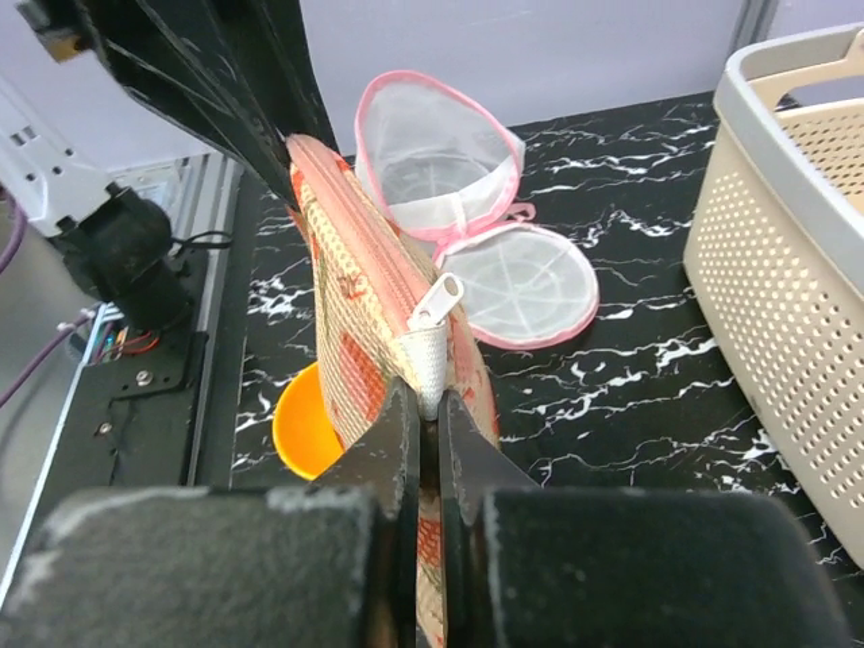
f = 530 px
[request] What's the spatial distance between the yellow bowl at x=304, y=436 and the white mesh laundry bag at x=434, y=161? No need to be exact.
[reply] 0.37m
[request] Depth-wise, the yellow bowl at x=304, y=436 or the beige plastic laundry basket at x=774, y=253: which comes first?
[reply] the beige plastic laundry basket
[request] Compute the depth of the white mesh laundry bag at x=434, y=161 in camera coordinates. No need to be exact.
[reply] 0.63m
